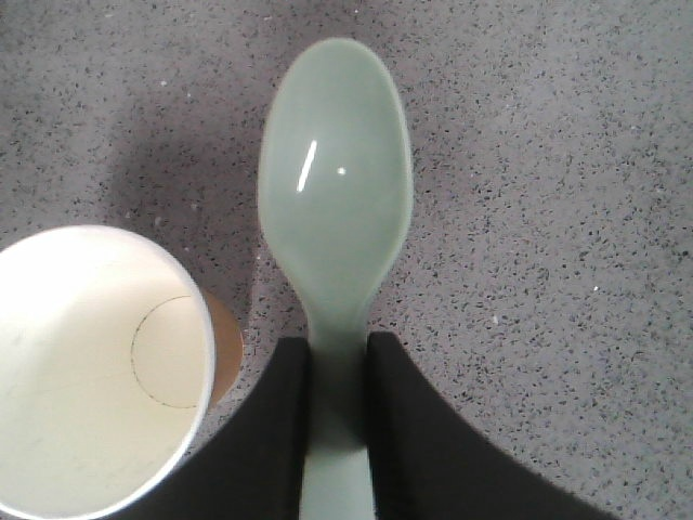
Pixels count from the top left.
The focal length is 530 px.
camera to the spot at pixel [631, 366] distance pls 11.1 inches
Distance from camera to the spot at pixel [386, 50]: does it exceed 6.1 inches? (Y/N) Y
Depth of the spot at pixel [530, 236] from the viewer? 11.6 inches
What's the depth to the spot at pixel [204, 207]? 11.8 inches
